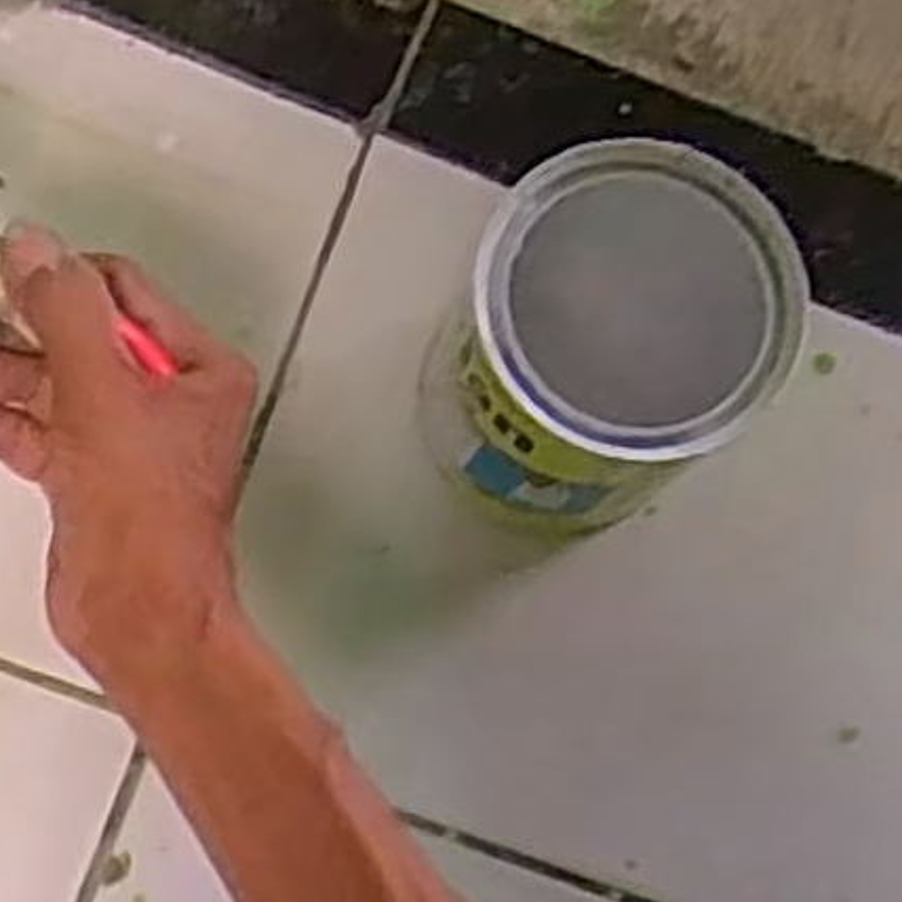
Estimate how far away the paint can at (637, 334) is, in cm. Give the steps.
Edge pixels: (594, 140), (594, 533)
Physical span: about 13.7 cm
Apparent span = 533 - 140 = 393 px
Focal length: about 1570 px
Depth = focal length * physical span / apparent span = 1570 * 13.7 / 393 = 54.7 cm
